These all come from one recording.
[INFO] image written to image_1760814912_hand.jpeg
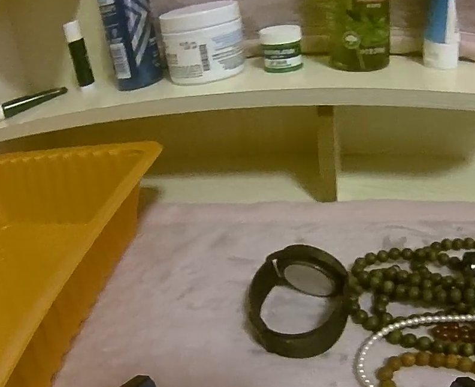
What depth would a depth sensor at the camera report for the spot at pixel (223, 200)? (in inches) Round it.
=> approximately 15 inches
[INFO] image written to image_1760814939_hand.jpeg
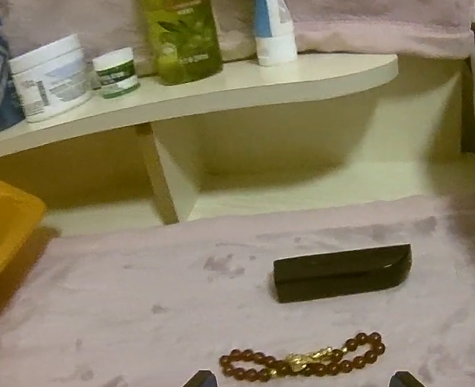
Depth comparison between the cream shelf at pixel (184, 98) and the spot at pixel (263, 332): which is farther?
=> the cream shelf at pixel (184, 98)
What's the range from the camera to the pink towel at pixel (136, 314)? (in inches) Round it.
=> approximately 10 inches
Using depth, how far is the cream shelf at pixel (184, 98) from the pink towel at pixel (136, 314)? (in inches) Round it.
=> approximately 5 inches
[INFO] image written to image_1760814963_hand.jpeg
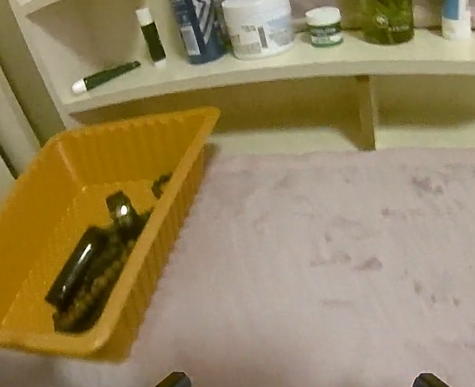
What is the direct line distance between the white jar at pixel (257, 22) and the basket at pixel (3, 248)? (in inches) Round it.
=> approximately 12 inches
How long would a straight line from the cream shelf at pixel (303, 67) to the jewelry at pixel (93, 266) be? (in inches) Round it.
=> approximately 9 inches
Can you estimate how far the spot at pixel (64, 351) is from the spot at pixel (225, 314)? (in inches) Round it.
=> approximately 4 inches
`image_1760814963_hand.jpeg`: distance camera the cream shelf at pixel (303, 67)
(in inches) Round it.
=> approximately 15 inches
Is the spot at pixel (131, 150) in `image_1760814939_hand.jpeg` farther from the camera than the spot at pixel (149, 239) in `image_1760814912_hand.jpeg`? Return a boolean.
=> true
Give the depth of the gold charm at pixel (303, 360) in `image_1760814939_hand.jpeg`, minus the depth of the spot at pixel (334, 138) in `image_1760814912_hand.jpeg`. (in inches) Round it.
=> -5 inches
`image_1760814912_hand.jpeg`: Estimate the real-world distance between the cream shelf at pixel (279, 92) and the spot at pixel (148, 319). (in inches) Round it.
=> approximately 7 inches
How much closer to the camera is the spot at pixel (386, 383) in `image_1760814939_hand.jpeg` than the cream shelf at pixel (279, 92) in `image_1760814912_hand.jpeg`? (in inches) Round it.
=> 5 inches
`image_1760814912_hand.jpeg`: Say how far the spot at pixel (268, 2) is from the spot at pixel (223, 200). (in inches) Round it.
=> approximately 7 inches
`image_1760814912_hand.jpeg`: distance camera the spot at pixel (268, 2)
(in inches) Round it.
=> approximately 13 inches
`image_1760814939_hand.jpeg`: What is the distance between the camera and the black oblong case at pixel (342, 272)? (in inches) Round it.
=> approximately 9 inches
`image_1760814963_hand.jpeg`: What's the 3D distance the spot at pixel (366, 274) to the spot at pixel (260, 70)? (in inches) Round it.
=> approximately 8 inches
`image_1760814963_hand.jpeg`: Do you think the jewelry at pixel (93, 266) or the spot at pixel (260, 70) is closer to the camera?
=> the jewelry at pixel (93, 266)
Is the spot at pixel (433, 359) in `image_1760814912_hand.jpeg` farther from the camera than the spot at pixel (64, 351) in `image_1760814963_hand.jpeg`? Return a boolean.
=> false
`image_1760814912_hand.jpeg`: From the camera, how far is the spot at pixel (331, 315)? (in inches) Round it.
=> approximately 9 inches
